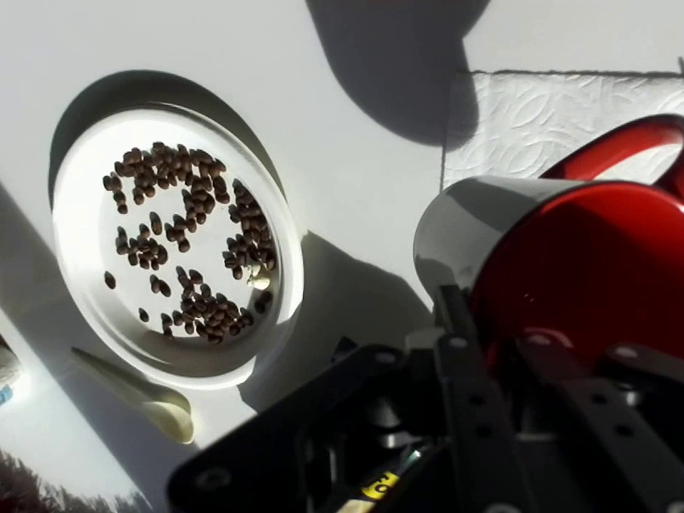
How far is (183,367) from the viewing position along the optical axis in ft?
1.492

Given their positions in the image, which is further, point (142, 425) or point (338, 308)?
point (142, 425)

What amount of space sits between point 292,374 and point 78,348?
23.1cm

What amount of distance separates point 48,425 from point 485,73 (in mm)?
559

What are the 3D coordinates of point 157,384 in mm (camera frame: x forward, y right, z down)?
(494, -169, 118)

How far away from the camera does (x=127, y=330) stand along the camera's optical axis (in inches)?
18.56

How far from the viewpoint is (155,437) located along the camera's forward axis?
51.8 centimetres

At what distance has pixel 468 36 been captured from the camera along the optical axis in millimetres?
303

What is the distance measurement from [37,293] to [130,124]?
0.739ft

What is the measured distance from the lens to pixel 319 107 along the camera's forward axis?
35.2cm

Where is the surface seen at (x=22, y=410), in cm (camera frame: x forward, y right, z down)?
(58.5, -34.1, 16.6)

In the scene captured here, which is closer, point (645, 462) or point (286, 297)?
point (645, 462)

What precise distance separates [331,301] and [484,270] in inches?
9.75

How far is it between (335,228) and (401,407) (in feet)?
0.855

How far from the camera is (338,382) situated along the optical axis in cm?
11.1

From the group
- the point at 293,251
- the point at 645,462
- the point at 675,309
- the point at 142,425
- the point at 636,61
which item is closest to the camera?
the point at 645,462

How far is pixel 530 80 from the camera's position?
11.67 inches

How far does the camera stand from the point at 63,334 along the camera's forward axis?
523mm

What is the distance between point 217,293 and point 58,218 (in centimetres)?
14.7

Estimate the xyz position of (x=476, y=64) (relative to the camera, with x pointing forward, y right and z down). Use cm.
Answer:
(30.6, 8.0, -11.4)

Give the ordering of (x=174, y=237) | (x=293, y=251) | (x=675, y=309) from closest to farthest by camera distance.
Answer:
(x=675, y=309) → (x=293, y=251) → (x=174, y=237)

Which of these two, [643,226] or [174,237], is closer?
[643,226]

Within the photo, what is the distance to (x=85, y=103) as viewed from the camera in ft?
1.409
